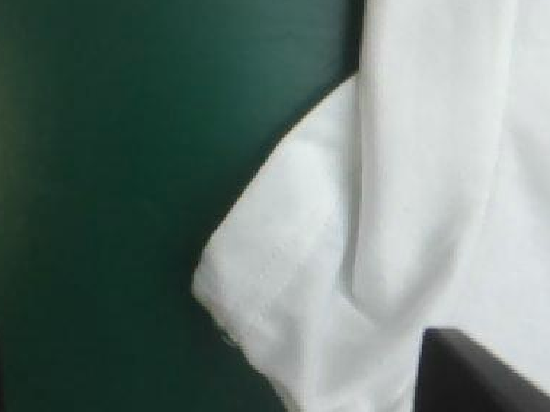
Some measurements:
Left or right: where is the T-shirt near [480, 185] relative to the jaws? The answer is right.
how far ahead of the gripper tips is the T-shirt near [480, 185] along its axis Looks like 8.4 cm.
